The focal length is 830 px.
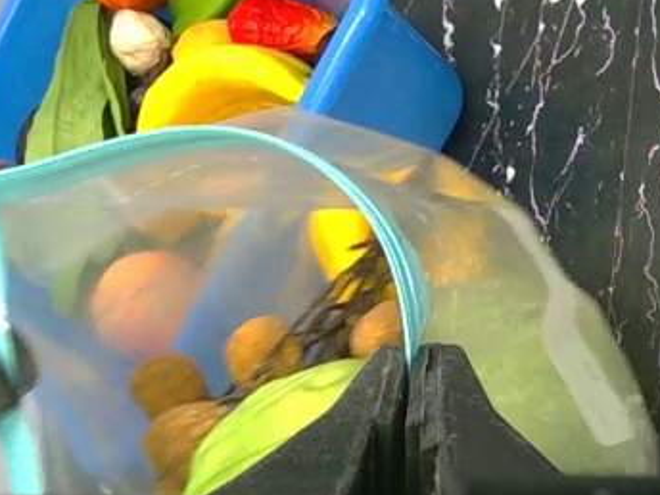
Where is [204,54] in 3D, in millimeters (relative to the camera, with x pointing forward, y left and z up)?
(540, 76, 120)

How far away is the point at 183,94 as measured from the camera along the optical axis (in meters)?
0.560

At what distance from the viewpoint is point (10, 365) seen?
192 mm

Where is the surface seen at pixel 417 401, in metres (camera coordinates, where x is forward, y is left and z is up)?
(0.124, -0.013, -0.023)

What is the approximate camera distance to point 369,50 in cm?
41.1

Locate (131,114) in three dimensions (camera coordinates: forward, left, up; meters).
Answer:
(0.624, 0.139, 0.095)

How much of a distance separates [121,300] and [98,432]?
3.1 centimetres

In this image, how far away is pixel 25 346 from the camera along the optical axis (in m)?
0.196

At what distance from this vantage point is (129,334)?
0.209 meters

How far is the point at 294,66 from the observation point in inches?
19.80

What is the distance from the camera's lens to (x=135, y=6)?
652 mm

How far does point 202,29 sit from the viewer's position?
61.0cm

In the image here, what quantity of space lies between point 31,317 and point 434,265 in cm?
9.4

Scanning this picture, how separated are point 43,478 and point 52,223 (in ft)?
0.185

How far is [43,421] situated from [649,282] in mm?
289

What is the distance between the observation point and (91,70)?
0.632 metres
